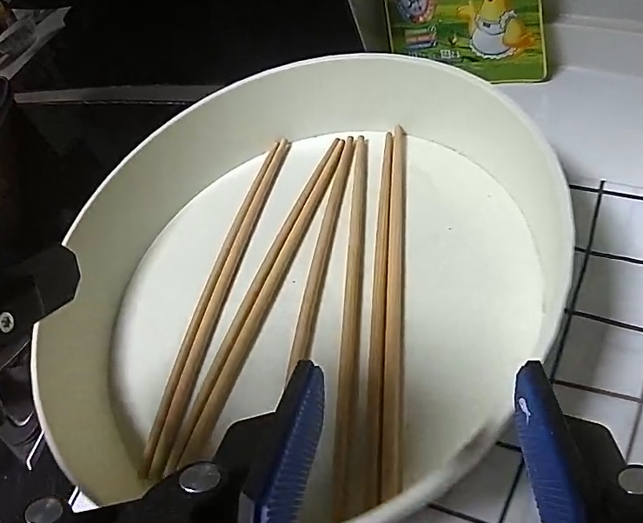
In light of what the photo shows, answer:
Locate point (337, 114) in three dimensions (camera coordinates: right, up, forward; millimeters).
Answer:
(9, 98, 350)

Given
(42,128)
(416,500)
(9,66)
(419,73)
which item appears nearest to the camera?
(416,500)

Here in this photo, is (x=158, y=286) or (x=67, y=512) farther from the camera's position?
(x=158, y=286)

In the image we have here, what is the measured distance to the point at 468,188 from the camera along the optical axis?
296 mm

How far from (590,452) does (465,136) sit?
24.7 cm

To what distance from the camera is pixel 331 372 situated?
10.20 inches

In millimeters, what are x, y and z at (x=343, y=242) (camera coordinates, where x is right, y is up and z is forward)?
(13, 11, 305)

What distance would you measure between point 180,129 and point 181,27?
17.1 cm

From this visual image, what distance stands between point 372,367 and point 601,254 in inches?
5.50

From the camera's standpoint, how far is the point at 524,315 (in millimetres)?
240

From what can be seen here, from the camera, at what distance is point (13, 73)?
3.049 ft

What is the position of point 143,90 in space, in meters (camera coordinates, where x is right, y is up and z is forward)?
(-0.210, 0.191, 0.569)

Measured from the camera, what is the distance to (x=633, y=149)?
0.993ft

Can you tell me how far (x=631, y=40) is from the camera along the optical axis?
32.1 cm

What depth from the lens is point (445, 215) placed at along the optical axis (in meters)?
0.291

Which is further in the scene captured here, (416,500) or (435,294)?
(435,294)

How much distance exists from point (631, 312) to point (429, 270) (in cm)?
10.9

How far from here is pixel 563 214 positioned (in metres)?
0.198

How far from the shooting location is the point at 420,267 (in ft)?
0.908

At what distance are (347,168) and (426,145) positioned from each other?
0.052 m

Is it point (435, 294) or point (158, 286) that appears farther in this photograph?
point (158, 286)

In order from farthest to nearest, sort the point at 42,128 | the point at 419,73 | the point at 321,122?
the point at 42,128, the point at 321,122, the point at 419,73

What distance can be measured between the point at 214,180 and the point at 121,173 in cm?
7.1
